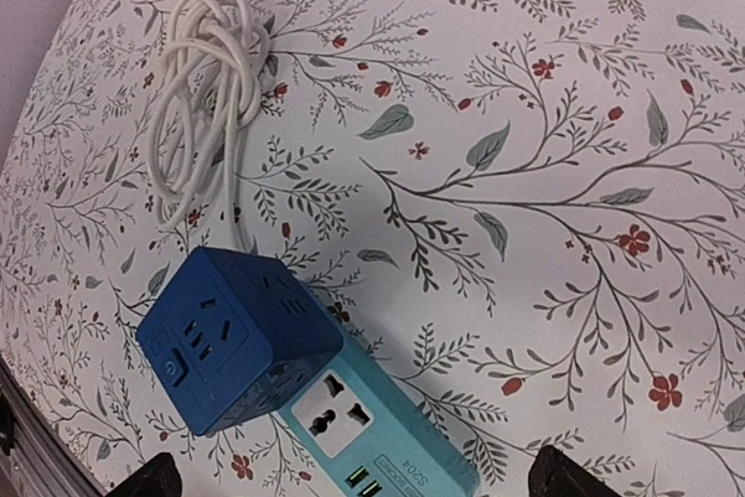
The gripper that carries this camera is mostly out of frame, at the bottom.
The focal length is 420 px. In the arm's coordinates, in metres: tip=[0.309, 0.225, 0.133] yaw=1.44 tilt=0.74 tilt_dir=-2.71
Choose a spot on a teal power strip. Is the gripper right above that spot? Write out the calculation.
Teal power strip: at (391, 461)
Going straight down, the gripper lands at: (458, 401)
Error right in the image ~ -0.025 m
Error up in the image ~ -0.024 m
Image right, in the arm's axes = (cos(yaw), sin(yaw)) = (cos(1.44), sin(1.44)) = (0.130, 0.991)
Image up, in the arm's axes = (-sin(yaw), cos(yaw)) = (-0.991, 0.130)
Move = error right * image right + error up * image up = -0.025 * (0.130, 0.991) + (-0.024) * (-0.991, 0.130) = (0.021, -0.028) m
Goal = tip + move = (0.309, 0.225) + (0.021, -0.028) = (0.330, 0.197) m
Distance to move = sqrt(0.021**2 + (-0.028)**2) = 0.035 m
Lined up (within 0.02 m)? 0.035 >= 0.02, so no
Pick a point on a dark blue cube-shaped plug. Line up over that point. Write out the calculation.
Dark blue cube-shaped plug: at (233, 337)
Going straight down, the gripper lands at: (458, 401)
Error right in the image ~ -0.063 m
Error up in the image ~ 0.035 m
Image right, in the arm's axes = (cos(yaw), sin(yaw)) = (cos(1.44), sin(1.44)) = (0.130, 0.991)
Image up, in the arm's axes = (-sin(yaw), cos(yaw)) = (-0.991, 0.130)
Move = error right * image right + error up * image up = -0.063 * (0.130, 0.991) + 0.035 * (-0.991, 0.130) = (-0.043, -0.058) m
Goal = tip + move = (0.309, 0.225) + (-0.043, -0.058) = (0.266, 0.167) m
Distance to move = sqrt((-0.043)**2 + (-0.058)**2) = 0.072 m
Already lined up (within 0.02 m)? 0.072 >= 0.02, so no
